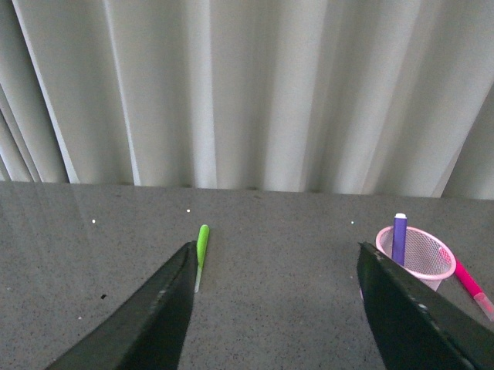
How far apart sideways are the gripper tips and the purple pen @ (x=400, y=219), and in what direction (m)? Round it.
right 0.19
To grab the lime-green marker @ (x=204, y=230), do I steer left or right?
left
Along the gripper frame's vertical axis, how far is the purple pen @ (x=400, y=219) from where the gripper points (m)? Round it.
down 0.17
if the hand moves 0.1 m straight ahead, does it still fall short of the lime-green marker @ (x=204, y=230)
Yes
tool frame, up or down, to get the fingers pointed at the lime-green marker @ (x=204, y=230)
down
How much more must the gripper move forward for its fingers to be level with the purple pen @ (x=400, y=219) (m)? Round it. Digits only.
0.25
